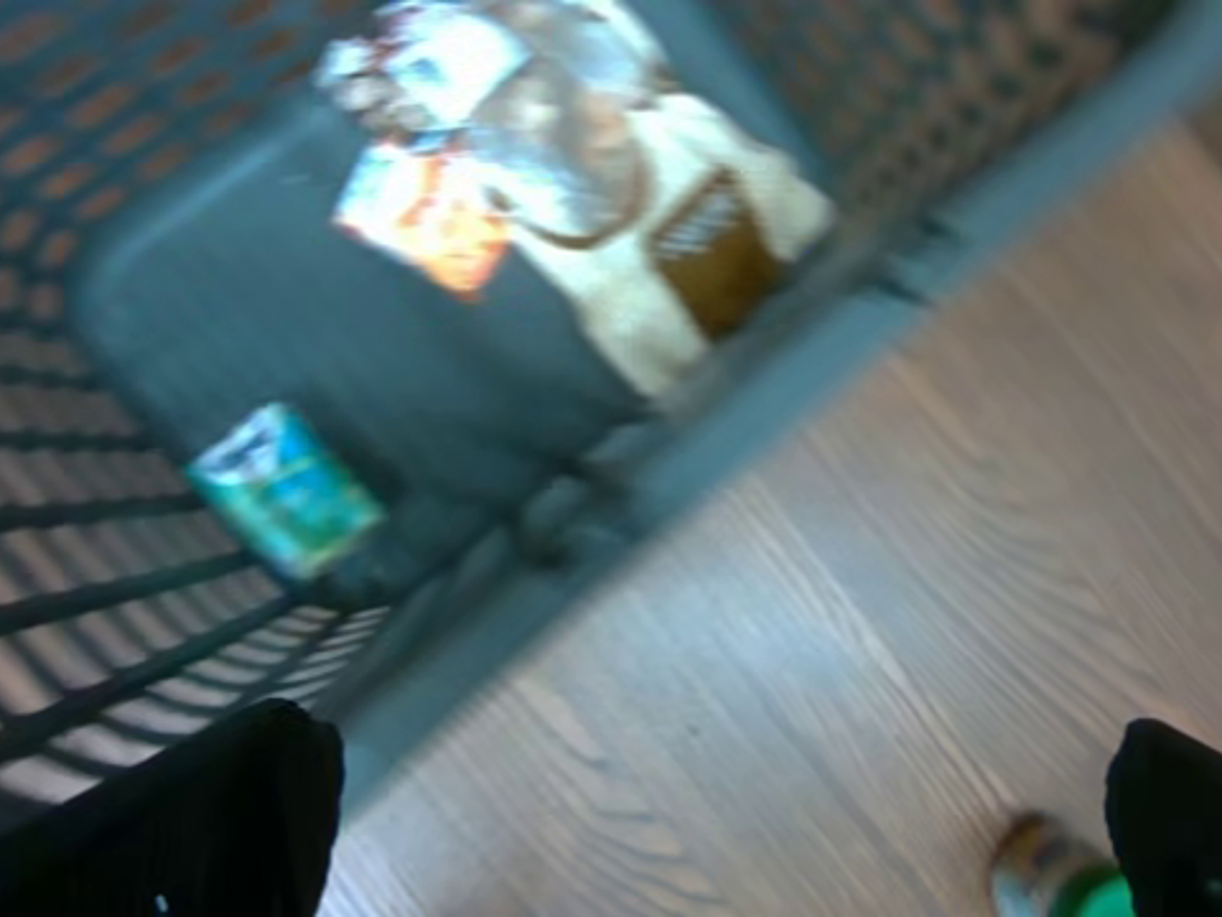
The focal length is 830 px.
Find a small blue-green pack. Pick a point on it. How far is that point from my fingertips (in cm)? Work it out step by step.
Where the fingertips would meet: pixel (710, 753), depth ≈ 9.5 cm
Small blue-green pack: pixel (276, 485), depth ≈ 37.9 cm
Forward = object depth - fingertip depth = 37.9 - 9.5 = 28.4 cm
Right of the fingertips ≈ -20.3 cm
Down from the fingertips ≈ -2.3 cm
Distance = sqrt(forward^2 + right^2 + down^2) = sqrt(28.4^2 + (-20.3)^2 + (-2.3)^2) = 35.0 cm
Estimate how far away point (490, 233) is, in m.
0.402
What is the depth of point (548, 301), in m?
0.426
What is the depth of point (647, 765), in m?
0.457
